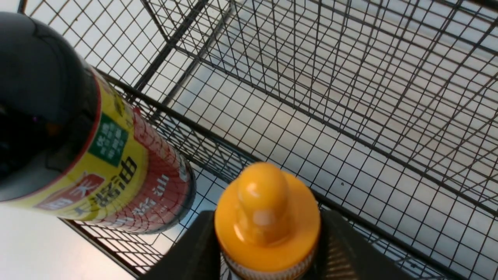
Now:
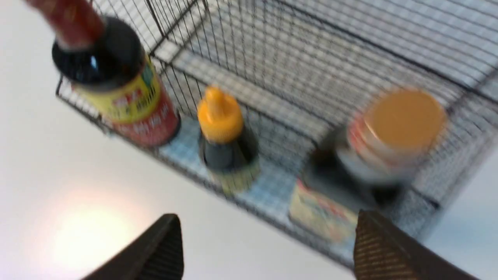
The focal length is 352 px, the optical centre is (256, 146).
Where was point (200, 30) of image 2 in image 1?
[222, 32]
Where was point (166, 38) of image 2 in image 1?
[173, 45]
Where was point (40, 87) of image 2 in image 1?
hidden
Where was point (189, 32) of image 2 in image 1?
[205, 36]
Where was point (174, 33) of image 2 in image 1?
[184, 38]
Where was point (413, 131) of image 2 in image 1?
out of view
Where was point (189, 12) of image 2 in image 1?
[204, 6]
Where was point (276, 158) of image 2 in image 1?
hidden
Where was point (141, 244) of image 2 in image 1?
on the gripper
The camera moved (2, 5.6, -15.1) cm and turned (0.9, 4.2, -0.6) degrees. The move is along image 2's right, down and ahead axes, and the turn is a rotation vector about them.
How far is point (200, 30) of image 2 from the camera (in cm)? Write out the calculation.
Same point in image 1: (222, 32)
Lens distortion: small
Corrected for the turn = (222, 32) rotated by (-0.9, -4.2, 0.6) degrees = (197, 37)
Disparity in y = 37 - 30 = 7 px, too small to triangulate
Estimated depth ≈ 53.0 cm
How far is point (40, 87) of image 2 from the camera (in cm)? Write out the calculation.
Same point in image 1: hidden, so can't triangulate
Estimated depth ≈ 51.7 cm
